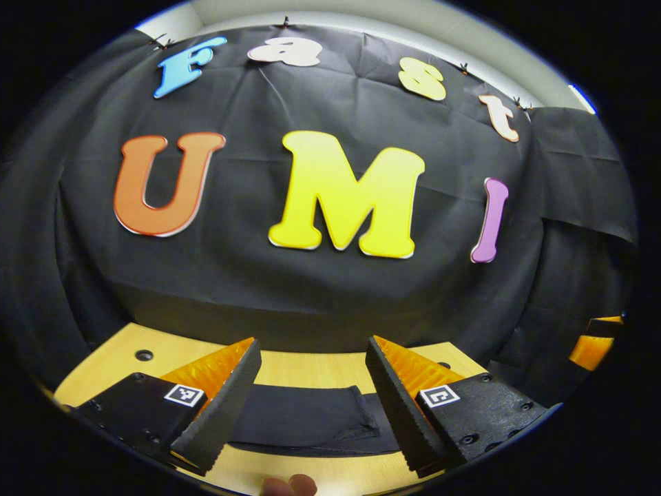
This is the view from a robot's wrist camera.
[INFO] range to pixel column 398, row 266: 52.8 cm.
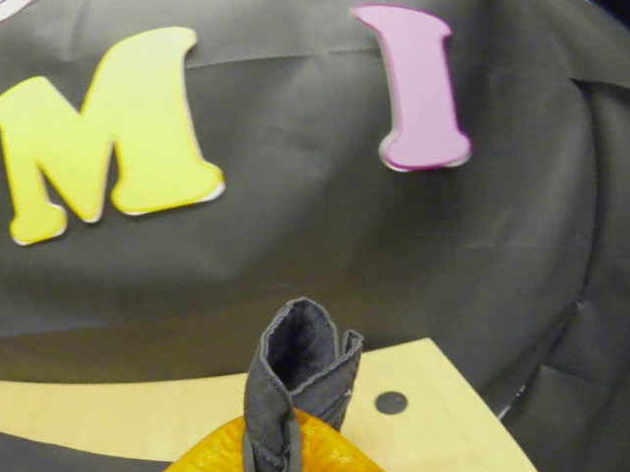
[INFO] range to pixel column 227, row 376: 51.0 cm.
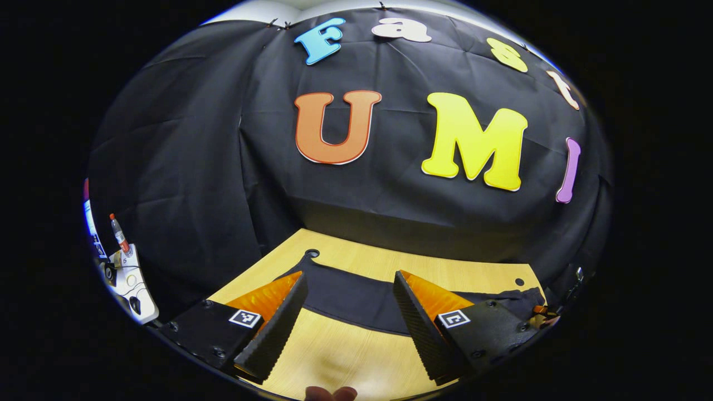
[INFO] range to pixel column 365, row 265: 59.6 cm.
